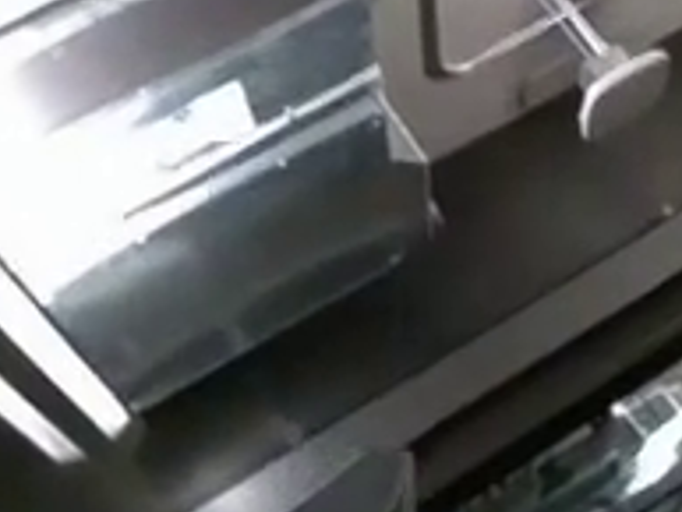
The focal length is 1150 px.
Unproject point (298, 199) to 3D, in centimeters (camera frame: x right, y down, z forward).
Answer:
(-10.5, -16.4, 343.2)

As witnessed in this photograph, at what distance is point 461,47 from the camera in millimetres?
3934

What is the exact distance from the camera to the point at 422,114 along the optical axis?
412.5 centimetres

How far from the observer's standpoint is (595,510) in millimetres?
4060

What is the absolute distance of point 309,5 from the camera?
2.725m

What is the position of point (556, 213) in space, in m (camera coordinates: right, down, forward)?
(0.834, -0.162, 4.308)

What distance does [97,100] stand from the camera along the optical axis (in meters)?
2.635

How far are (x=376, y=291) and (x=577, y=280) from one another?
0.744 metres

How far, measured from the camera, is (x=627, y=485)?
407.6 cm

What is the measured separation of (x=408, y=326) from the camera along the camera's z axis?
4.164 meters

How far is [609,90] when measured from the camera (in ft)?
8.837

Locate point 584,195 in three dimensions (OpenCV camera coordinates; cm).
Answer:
(94.8, -23.1, 432.7)

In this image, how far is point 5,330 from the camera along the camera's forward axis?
88.90 inches

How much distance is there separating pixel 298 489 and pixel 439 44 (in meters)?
1.575

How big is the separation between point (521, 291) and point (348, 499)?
163.60 inches
